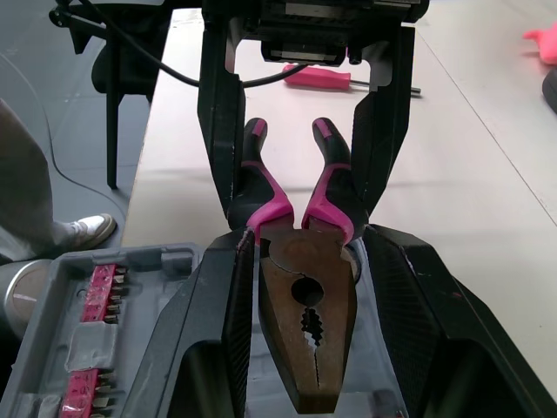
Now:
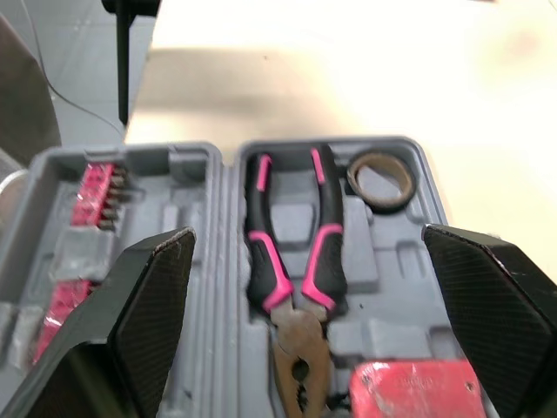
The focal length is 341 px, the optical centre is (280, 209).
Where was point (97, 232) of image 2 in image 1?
[104, 325]
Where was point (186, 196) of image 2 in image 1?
[176, 288]
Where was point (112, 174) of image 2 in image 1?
[115, 273]
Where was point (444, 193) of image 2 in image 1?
hidden
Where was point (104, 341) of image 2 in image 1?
on the gripper
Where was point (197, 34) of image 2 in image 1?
[182, 140]
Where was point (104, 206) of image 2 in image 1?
[108, 302]
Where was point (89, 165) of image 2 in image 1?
[96, 267]
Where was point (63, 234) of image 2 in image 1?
[75, 329]
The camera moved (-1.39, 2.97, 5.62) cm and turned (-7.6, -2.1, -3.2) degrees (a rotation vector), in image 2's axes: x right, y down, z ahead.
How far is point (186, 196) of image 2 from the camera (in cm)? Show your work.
In image 1: (176, 288)
Lens distortion: small
With the camera's turn undone = (176, 288) rotated by (7.6, 2.1, 3.2) degrees = (189, 236)
Disparity in y = 236 − 196 = 40 px
Pixels from centre = 236 − 209 = 27 px
Depth = (focal length × move down − pixels from centre × move ahead) ÷ disparity = (341 × 2.97 − 27 × 5.62) ÷ 40 = (1012.77 − 151.74) ÷ 40 = 861.03 ÷ 40 = 21.5 cm
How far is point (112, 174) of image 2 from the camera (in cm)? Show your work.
In image 1: (115, 273)
Lens distortion: small
With the camera's turn undone = (115, 273) rotated by (7.6, 2.1, 3.2) degrees = (130, 218)
Disparity in y = 218 − 174 = 44 px
Pixels from centre = 218 − 209 = 9 px
Depth = (focal length × move down − pixels from centre × move ahead) ÷ disparity = (341 × 2.97 − 9 × 5.62) ÷ 44 = (1012.77 − 50.58) ÷ 44 = 962.19 ÷ 44 = 21.9 cm
